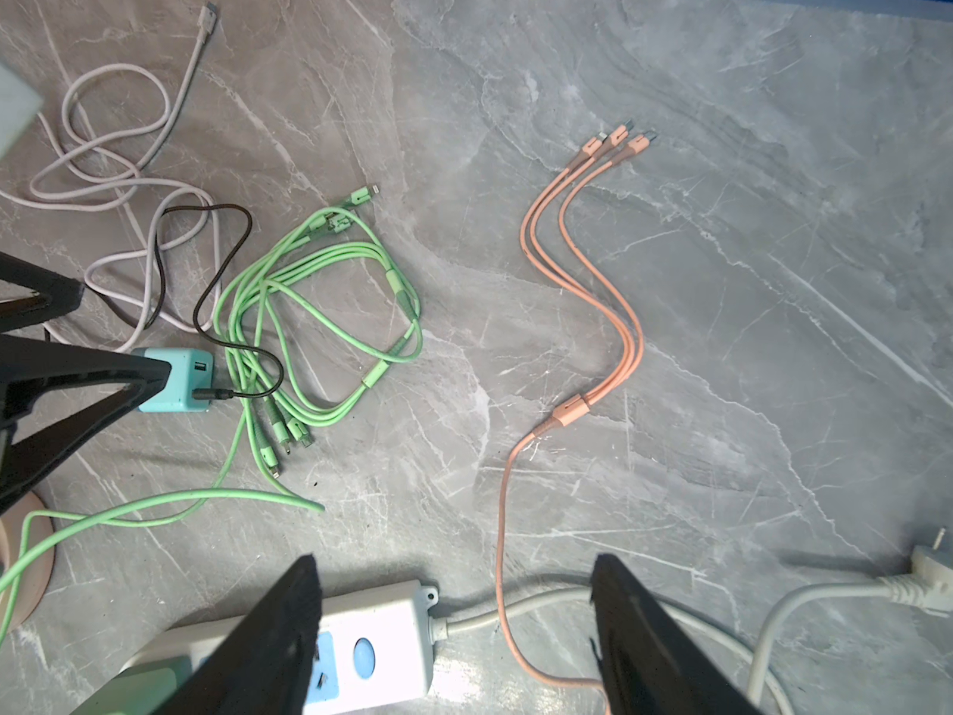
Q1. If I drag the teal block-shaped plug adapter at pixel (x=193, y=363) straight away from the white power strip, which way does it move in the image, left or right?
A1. left

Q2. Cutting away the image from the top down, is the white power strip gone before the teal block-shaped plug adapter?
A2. no

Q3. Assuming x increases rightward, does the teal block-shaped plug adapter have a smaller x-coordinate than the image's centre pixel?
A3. yes

